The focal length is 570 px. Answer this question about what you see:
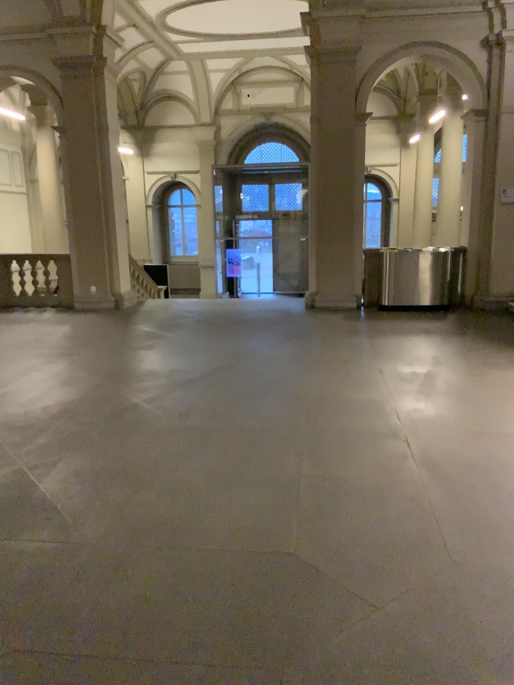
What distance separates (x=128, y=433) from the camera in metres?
4.26

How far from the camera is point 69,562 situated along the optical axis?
2666mm

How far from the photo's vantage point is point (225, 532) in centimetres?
290

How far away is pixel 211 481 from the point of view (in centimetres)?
348

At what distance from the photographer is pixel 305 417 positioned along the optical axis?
4562mm

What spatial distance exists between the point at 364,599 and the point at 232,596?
546 millimetres

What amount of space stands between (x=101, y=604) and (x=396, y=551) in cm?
135

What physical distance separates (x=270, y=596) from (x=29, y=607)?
996 mm

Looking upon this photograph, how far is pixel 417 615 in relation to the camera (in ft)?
7.44

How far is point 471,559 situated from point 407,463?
1060 mm

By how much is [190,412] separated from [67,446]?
3.50 ft

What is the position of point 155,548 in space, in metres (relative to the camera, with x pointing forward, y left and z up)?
(2.77, 0.49, -1.03)

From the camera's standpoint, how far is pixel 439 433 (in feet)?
13.6

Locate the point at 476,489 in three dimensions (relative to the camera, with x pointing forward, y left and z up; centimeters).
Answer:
(328, -127, -89)

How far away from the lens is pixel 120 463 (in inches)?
148

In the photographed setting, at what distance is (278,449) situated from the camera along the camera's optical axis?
3.94 meters

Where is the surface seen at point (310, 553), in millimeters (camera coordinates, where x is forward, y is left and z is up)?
(2699, -258, -1034)
